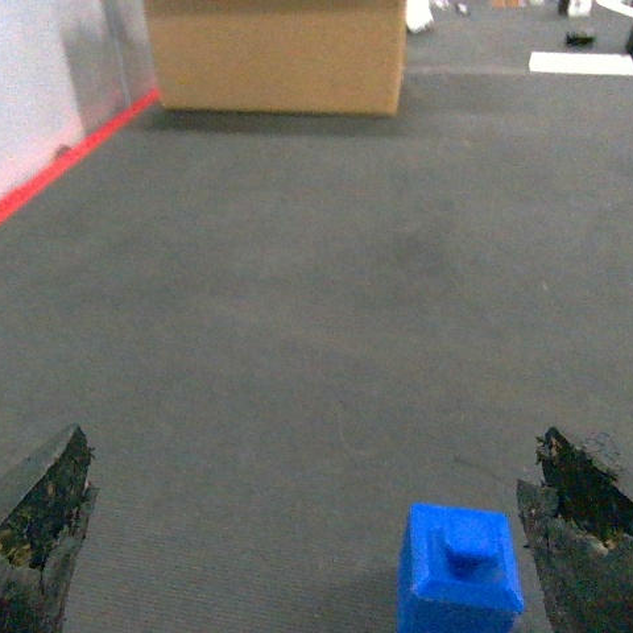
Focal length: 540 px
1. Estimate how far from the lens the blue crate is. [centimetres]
22.9 cm
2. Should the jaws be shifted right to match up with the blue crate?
yes
